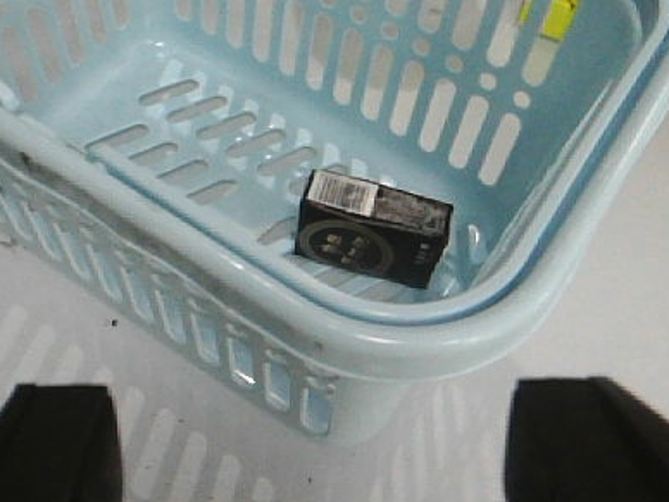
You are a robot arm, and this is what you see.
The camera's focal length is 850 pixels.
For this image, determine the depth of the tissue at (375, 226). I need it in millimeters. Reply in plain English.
In this image, the depth of the tissue at (375, 226) is roughly 406 millimeters.
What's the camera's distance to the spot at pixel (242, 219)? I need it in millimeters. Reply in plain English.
In camera coordinates, the spot at pixel (242, 219) has a depth of 462 millimeters.
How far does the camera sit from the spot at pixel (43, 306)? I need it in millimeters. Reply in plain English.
From the look of it, the spot at pixel (43, 306) is 430 millimeters from the camera.
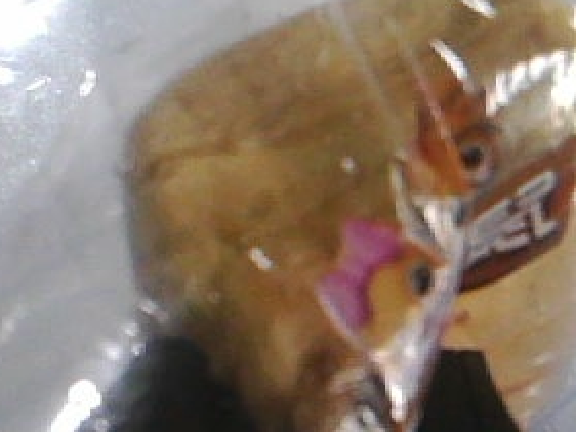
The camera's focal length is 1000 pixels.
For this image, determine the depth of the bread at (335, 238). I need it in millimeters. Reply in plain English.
In this image, the depth of the bread at (335, 238) is roughly 106 millimeters.
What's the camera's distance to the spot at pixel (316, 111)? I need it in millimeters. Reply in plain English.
In camera coordinates, the spot at pixel (316, 111) has a depth of 121 millimeters.
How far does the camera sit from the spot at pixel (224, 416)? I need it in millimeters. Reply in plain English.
From the look of it, the spot at pixel (224, 416) is 93 millimeters from the camera.
